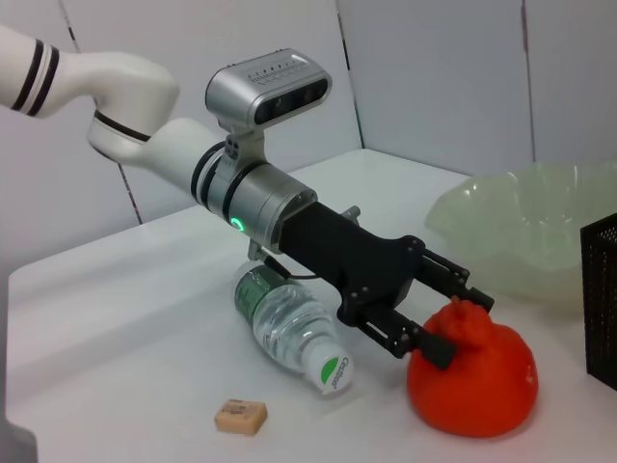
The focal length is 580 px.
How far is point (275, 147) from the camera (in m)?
0.975
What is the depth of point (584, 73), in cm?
57.6
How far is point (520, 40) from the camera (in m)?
0.634
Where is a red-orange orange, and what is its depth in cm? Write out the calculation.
Position in the image: (477, 381)
Endpoints: (449, 433), (497, 324)
Apparent size = sqrt((497 - 449)^2 + (433 - 324)^2) = 119 px
Actual size: about 7.6 cm
Depth = focal length * actual size / apparent size = 580 * 7.6 / 119 = 37.0 cm
